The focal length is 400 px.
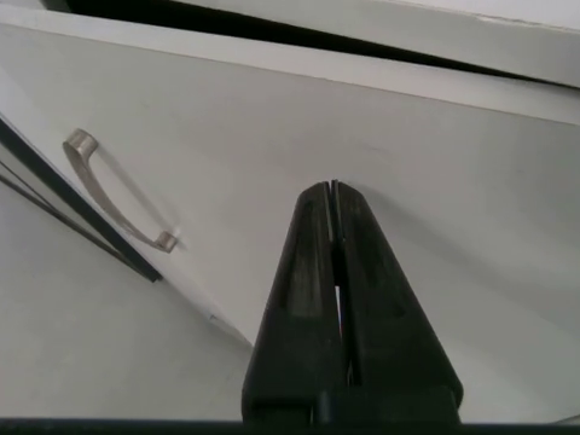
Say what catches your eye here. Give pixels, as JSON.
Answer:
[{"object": "door handle", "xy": [102, 203]}, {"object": "door panel", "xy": [522, 230]}]

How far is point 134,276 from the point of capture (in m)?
1.019

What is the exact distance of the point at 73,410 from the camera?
87.9cm

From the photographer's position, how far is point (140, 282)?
1.007 metres

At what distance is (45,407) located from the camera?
2.952ft
